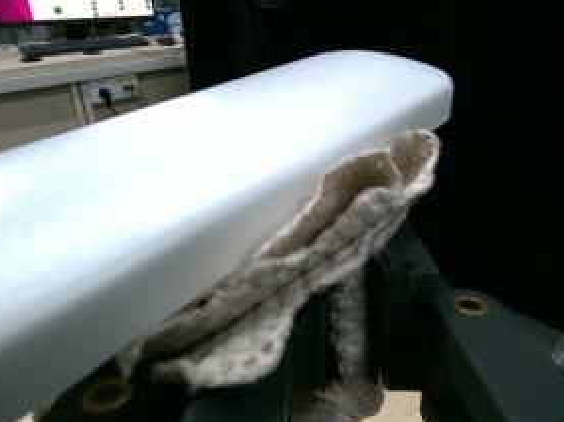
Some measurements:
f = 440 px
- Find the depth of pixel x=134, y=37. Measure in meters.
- Approximately 1.759 meters.
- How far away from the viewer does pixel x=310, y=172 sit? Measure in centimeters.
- Approximately 6.5 centimeters.
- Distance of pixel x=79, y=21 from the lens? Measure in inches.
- Approximately 68.2 inches.
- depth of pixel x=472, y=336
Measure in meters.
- Approximately 0.062 meters.
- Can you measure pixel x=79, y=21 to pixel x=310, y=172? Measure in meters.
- Approximately 1.988 meters.
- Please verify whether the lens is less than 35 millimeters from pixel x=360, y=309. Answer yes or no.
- No.
